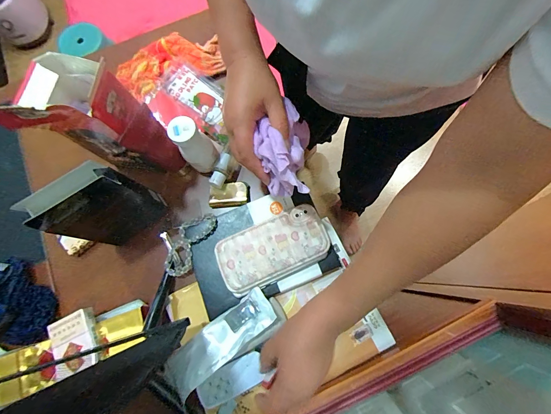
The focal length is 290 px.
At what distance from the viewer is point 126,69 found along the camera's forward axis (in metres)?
0.53

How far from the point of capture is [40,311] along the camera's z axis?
45.0cm

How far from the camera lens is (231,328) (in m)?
0.40

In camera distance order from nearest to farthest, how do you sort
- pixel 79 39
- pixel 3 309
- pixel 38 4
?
pixel 3 309, pixel 79 39, pixel 38 4

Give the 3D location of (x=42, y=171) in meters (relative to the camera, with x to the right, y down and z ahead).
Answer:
(-0.421, -0.065, 0.547)

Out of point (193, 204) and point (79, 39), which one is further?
point (79, 39)

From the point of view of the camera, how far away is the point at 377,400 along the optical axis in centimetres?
35.2

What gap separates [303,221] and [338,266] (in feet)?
0.29

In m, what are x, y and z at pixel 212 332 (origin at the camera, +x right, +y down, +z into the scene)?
(-0.085, 0.172, 0.404)

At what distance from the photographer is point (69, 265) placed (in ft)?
1.58

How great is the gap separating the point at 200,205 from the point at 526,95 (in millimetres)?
438

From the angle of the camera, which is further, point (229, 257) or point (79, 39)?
point (79, 39)

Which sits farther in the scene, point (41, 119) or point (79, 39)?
point (79, 39)

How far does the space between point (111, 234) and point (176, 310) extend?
0.15m

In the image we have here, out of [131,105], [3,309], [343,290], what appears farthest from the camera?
[3,309]

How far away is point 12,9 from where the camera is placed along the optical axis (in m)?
1.47

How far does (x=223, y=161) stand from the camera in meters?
0.47

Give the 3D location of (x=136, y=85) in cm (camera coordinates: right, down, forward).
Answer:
(-24.0, -21.1, 51.2)

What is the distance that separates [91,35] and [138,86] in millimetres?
1249

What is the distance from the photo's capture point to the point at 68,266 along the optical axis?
47.9 cm

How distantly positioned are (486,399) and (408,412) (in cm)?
8.5

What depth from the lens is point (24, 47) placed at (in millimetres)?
1422

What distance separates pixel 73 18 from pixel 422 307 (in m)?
2.07
